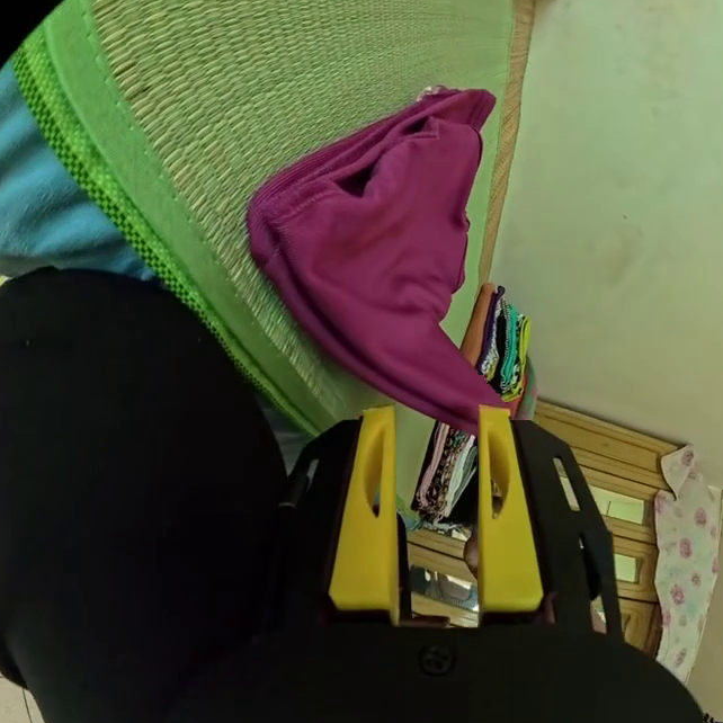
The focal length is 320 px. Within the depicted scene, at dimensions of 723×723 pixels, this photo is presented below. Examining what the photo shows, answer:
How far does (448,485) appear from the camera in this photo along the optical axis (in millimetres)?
1267

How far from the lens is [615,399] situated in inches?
77.51

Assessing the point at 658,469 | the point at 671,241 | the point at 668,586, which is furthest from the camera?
the point at 658,469

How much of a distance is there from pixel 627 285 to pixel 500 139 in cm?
106.3

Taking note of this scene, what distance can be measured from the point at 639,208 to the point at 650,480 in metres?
2.280

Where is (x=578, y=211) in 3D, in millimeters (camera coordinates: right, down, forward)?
(927, -739, 1146)

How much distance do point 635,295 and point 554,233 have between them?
572 mm

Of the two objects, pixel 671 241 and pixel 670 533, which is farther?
pixel 670 533

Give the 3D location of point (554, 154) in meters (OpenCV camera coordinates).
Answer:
(0.728, -0.910, 1.018)

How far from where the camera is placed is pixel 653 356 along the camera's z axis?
145.3 cm

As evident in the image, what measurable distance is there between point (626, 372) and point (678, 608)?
6.857 ft

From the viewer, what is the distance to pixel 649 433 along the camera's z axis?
202.5cm

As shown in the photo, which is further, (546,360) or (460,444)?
(546,360)

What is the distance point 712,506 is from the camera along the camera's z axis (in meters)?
1.432

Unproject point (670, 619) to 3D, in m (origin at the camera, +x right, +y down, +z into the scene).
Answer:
(2.291, 1.931, 1.038)

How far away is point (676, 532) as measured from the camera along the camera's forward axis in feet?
4.761

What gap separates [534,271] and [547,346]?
668 mm

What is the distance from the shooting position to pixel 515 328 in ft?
4.868

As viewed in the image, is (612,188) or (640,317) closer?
(612,188)

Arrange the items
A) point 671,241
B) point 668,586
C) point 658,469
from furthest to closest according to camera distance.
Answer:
point 658,469 > point 668,586 > point 671,241

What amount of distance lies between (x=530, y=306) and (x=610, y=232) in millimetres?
724

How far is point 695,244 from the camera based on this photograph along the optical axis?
33.38 inches

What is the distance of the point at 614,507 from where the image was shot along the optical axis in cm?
181.4
